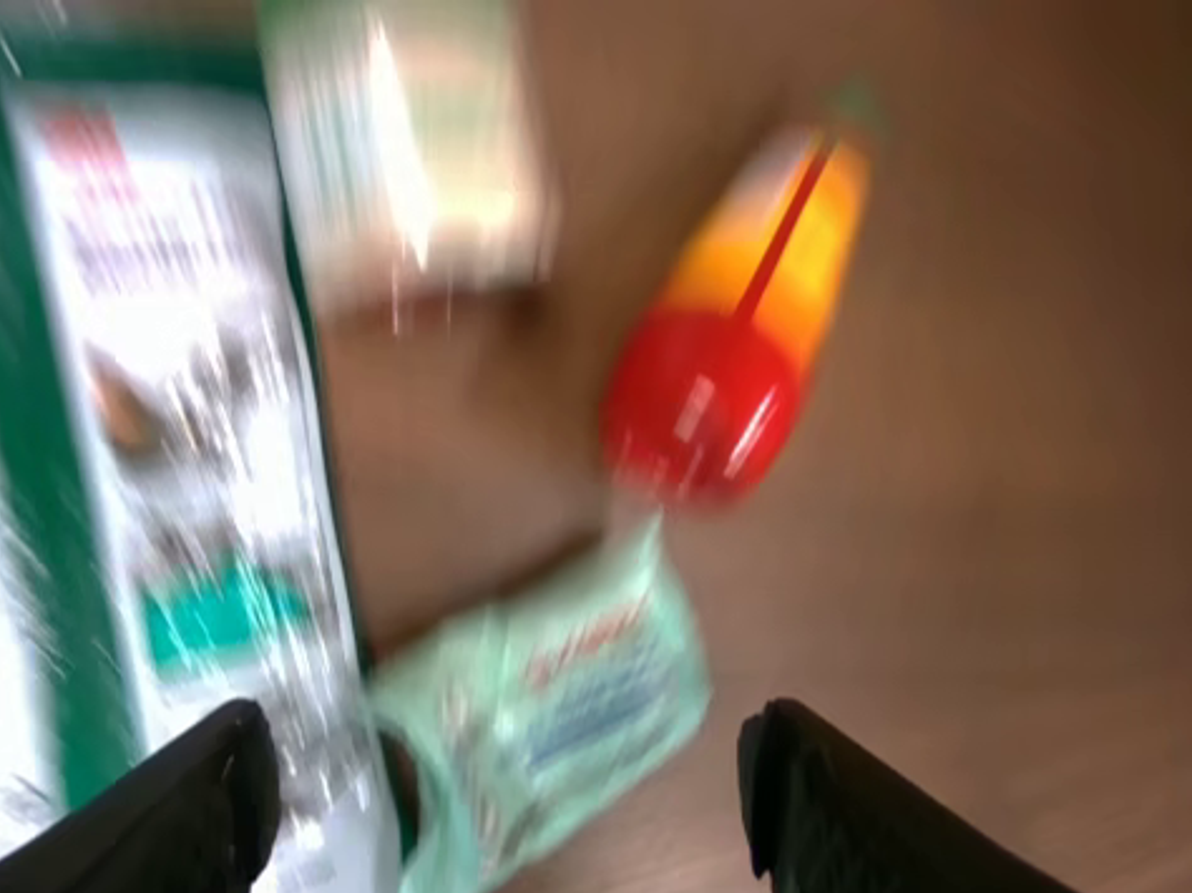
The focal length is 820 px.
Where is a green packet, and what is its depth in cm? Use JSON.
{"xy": [544, 703], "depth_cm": 23.0}
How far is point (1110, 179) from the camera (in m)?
0.475
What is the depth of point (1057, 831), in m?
0.427
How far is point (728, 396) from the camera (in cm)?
22.9
